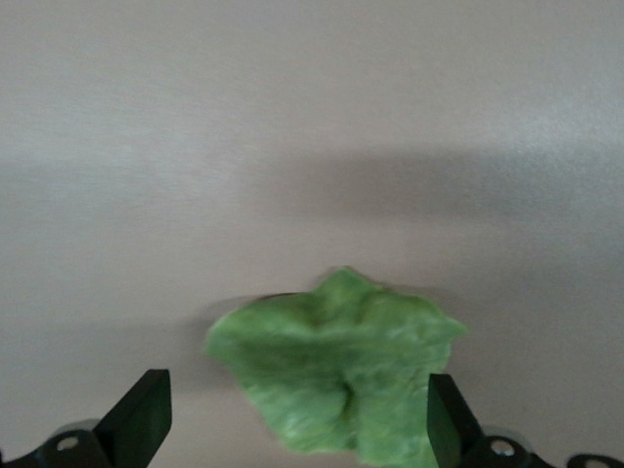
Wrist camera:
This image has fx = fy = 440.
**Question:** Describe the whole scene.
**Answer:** A crinkled green lettuce leaf lies on a plain, slightly shiny grey surface. Two black gripper fingers reach in from the lower left and lower right, on either side of the leaf. The picture is a little blurry, with soft shadows and reflections on the surface.

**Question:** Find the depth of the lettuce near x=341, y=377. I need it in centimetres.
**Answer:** 20.8

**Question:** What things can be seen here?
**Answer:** A green lettuce leaf, two black gripper fingers and a plain grey surface.

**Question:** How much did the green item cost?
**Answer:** Can't tell from the photo.

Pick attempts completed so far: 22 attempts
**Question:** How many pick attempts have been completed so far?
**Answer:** 22 attempts

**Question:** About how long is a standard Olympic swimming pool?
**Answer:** An Olympic swimming pool is 50 metres long.

